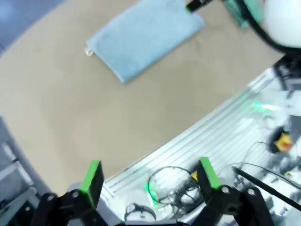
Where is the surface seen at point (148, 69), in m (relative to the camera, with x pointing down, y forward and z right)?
(-0.145, 0.514, -0.004)

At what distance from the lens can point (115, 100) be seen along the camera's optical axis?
51.1cm

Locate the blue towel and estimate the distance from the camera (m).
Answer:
[146,38], 0.499 m

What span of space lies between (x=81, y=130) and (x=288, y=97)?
0.833 m

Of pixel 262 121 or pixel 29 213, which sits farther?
pixel 29 213

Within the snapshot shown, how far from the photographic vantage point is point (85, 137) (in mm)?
511

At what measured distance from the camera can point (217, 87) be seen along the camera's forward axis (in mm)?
552

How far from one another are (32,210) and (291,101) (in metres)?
2.072

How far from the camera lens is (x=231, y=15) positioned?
527 millimetres

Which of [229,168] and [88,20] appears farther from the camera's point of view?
[229,168]

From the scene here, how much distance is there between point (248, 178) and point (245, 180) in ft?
0.823

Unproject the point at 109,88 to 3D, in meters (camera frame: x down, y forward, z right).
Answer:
(-0.084, 0.504, -0.124)

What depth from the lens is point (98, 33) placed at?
0.477 m

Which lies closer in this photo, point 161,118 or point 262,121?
point 161,118

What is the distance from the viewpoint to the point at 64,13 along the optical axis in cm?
45.0

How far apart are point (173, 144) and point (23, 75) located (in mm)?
636

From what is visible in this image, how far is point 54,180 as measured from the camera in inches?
20.04

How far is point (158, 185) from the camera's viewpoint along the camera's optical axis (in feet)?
2.333
